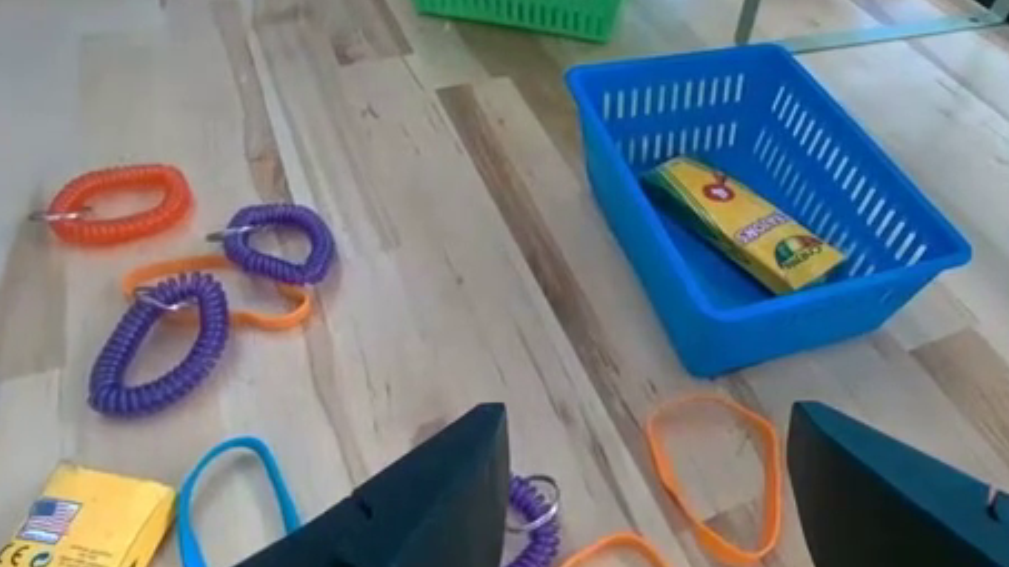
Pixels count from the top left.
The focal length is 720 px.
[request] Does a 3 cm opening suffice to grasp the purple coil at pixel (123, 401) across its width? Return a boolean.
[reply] False
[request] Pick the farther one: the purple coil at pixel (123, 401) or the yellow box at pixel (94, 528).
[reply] The purple coil
